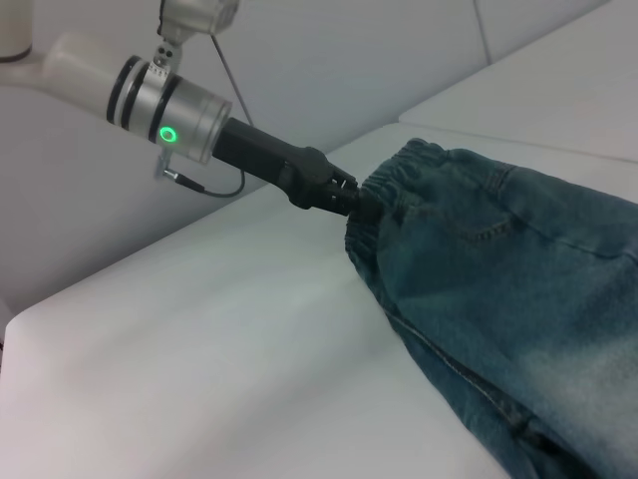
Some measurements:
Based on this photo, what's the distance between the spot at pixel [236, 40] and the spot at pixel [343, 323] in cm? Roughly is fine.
45
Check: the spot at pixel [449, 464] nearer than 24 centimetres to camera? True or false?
false
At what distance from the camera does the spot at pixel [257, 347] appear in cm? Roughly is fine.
49
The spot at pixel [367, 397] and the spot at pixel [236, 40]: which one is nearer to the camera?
spot at pixel [367, 397]
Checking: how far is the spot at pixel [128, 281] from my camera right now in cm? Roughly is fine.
73
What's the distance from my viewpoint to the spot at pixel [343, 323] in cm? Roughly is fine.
47
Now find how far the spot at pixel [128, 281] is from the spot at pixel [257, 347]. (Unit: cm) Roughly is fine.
30
